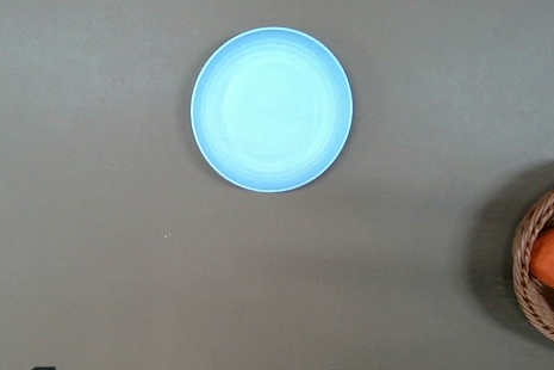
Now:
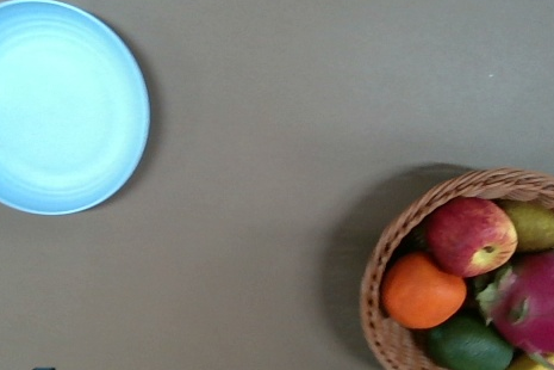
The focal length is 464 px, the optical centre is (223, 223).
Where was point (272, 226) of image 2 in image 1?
[432, 207]
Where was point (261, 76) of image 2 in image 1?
[433, 88]
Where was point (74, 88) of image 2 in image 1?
[289, 95]
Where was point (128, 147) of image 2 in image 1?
[329, 141]
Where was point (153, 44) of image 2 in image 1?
[352, 63]
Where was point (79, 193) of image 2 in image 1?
[287, 177]
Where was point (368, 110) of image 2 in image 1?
[516, 115]
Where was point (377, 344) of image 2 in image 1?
[526, 300]
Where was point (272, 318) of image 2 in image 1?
[426, 283]
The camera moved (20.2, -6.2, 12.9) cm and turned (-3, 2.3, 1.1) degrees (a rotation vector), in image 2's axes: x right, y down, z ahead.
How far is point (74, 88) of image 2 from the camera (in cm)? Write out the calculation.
In image 1: (289, 95)
Lens distortion: small
Without the rotation = (289, 95) rotated by (3, -2.3, -1.1) degrees = (268, 68)
Parallax in x = 268 - 74 = 194 px
Pixels from centre = 268 - 223 = 45 px
Depth = (focal length · move right - pixels from centre · move ahead) / parallax = (464 · 20.2 - 45 · 12.9) / 194 = (9372.8 - 580.5) / 194 = 8792.3 / 194 = 45.3 cm
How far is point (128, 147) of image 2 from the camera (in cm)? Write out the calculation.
In image 1: (329, 141)
Lens distortion: small
Without the rotation = (329, 141) rotated by (3, -2.3, -1.1) degrees = (309, 115)
Parallax in x = 309 - 128 = 181 px
Pixels from centre = 309 - 223 = 86 px
Depth = (focal length · move right - pixels from centre · move ahead) / parallax = (464 · 20.2 - 86 · 12.9) / 181 = (9372.8 - 1109.4) / 181 = 8263.4 / 181 = 45.7 cm
